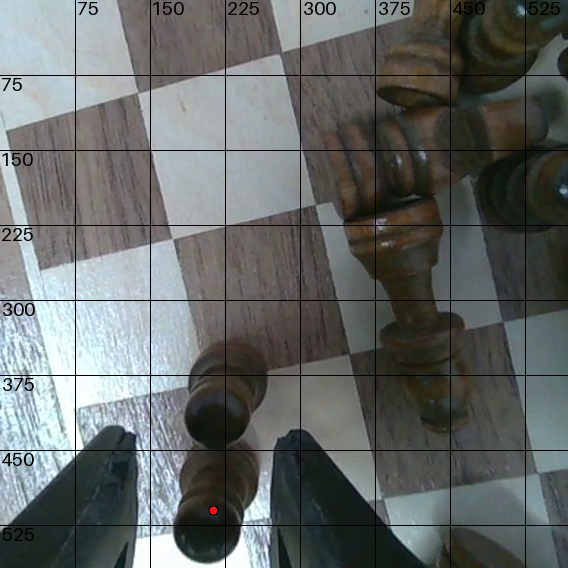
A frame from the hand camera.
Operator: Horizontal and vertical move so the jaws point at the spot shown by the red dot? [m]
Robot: 0.000 m right, 0.001 m down
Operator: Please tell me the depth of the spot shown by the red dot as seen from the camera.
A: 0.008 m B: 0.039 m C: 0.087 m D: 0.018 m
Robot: C: 0.087 m
